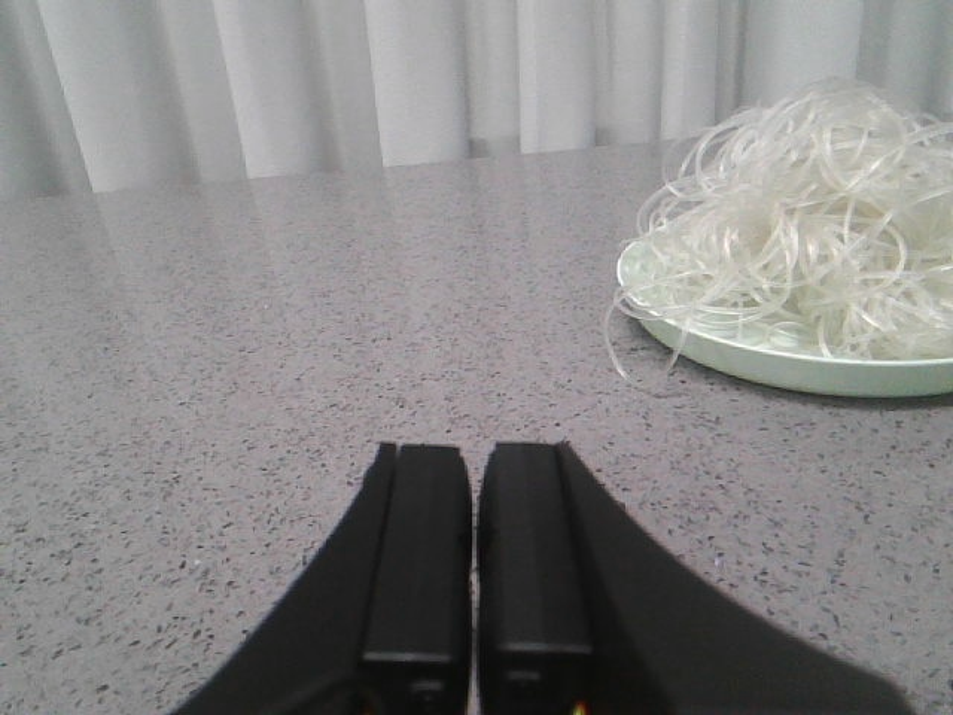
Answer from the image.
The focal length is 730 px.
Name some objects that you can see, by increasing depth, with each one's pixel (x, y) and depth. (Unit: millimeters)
1. green plate: [745, 356], 273 mm
2. white noodle pile: [819, 219], 292 mm

